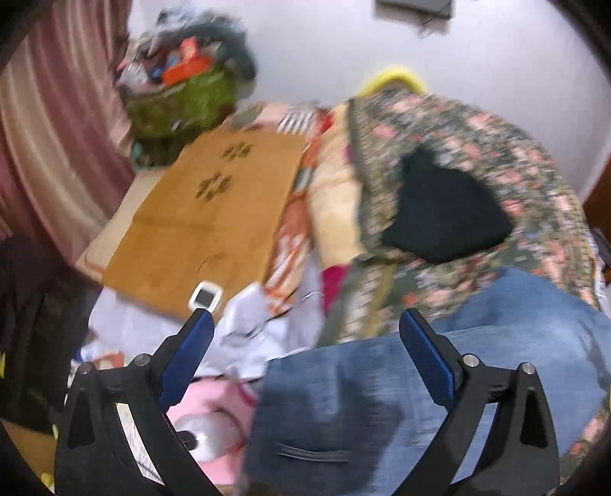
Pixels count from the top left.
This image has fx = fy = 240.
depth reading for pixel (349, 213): 36.9 cm
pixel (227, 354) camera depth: 25.0 cm
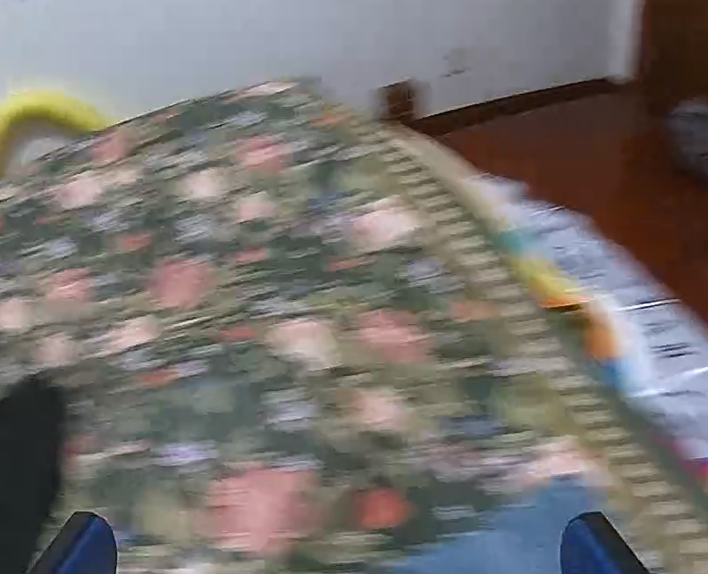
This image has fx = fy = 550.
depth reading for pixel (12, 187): 60.6 cm
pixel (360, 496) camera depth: 31.9 cm
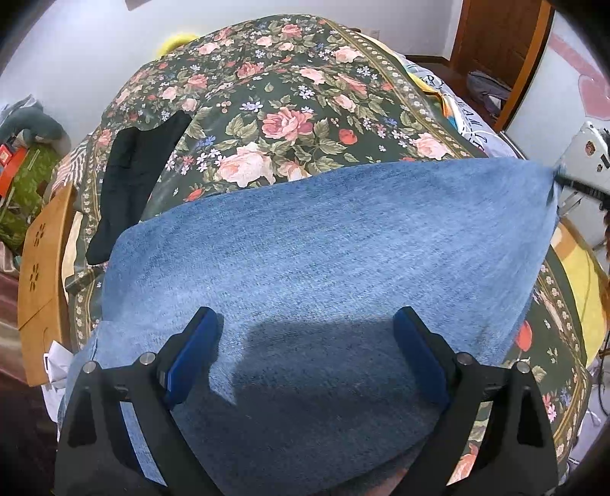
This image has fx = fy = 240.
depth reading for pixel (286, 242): 15.6 cm
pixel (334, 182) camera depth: 18.6 cm
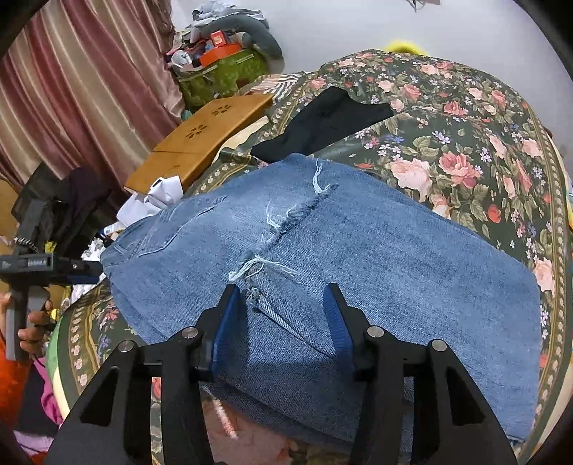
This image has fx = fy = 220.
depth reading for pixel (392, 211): 16.6 cm
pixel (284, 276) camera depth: 13.4 cm
